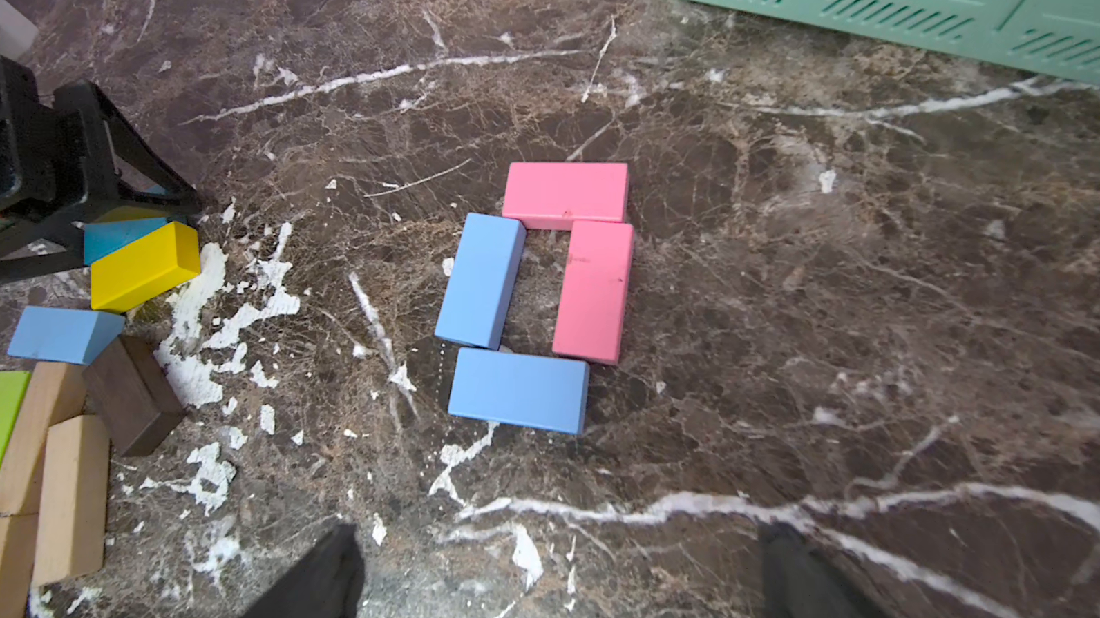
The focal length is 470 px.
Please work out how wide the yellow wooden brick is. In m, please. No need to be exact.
Around 0.03 m.
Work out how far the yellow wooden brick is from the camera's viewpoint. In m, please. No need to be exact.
Around 0.27 m.
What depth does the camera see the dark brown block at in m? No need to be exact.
Around 0.25 m.
